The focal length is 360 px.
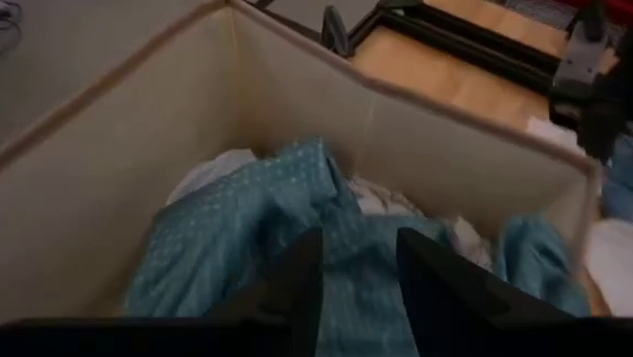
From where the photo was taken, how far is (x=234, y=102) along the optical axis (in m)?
0.331

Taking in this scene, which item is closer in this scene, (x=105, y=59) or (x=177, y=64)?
(x=177, y=64)

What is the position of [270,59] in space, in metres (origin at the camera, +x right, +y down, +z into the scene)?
(-0.037, -0.096, 0.293)

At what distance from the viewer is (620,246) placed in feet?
1.227

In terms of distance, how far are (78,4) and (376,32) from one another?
2.081m

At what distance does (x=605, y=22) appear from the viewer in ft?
1.873

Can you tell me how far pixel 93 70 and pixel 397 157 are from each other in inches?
74.73

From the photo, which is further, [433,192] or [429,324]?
[433,192]

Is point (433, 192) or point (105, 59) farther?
point (105, 59)

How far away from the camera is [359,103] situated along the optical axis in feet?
0.871

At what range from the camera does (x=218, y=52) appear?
11.44 inches

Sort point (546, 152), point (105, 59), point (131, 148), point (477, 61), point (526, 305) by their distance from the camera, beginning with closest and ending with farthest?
point (526, 305)
point (546, 152)
point (131, 148)
point (477, 61)
point (105, 59)

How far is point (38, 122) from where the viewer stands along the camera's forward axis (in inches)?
8.34

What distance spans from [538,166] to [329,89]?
0.153 meters

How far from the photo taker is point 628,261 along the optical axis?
365 millimetres

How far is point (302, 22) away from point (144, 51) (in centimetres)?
189.6

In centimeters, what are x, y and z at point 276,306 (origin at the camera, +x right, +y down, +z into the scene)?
(-0.7, 2.2, 6.2)

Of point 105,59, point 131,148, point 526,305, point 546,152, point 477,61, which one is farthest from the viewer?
point 105,59

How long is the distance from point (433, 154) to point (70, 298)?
0.287 metres

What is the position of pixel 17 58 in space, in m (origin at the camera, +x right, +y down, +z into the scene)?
(-1.426, -0.572, 1.752)

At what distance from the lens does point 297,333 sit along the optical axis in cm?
6.4

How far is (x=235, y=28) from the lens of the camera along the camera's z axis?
0.957 feet

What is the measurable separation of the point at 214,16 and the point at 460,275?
27.0cm
